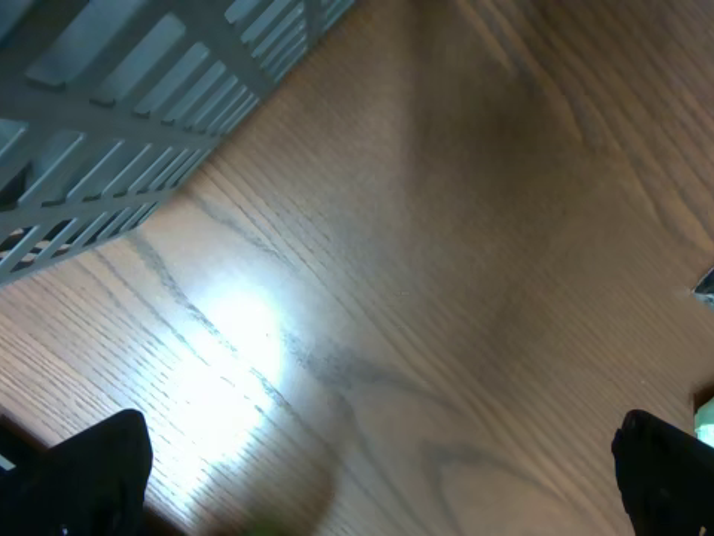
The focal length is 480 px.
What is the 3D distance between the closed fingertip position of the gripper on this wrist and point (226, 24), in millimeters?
117

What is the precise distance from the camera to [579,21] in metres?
0.29

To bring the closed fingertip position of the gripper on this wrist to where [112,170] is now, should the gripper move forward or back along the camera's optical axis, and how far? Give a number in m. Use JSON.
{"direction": "forward", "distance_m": 0.064}

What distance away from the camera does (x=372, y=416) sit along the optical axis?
32.5 cm

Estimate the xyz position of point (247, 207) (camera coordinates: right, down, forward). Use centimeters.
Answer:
(-6.8, -3.8, 30.5)

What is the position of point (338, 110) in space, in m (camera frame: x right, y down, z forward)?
(-0.011, -0.096, 0.297)

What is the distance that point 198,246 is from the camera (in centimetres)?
30.9

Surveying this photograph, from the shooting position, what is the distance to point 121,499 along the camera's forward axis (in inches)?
3.45

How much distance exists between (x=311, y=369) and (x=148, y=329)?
0.356ft

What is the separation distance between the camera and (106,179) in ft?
0.53

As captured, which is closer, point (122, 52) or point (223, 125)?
point (122, 52)

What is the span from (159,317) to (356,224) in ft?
0.46

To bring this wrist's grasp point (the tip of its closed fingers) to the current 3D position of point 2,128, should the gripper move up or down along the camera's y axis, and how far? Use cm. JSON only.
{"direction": "up", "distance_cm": 6.1}

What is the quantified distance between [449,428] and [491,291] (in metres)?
0.10

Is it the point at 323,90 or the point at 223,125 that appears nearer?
the point at 223,125

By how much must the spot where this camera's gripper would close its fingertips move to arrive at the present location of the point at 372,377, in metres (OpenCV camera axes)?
(0.007, 0.039, 0.226)

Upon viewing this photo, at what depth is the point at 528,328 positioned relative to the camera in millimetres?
316

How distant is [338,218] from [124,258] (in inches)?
5.41

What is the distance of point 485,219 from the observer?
30.6cm

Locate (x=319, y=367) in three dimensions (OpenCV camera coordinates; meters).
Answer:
(-0.025, 0.065, 0.320)

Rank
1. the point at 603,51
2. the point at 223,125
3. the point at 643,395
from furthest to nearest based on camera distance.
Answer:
the point at 643,395
the point at 603,51
the point at 223,125

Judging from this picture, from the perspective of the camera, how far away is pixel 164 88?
0.14 meters

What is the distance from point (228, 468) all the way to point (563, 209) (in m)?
0.28

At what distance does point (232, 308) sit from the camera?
1.032ft

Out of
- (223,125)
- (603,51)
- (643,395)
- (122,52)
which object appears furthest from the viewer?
(643,395)

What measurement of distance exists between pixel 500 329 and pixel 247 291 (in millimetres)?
167

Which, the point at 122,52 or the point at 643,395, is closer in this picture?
the point at 122,52
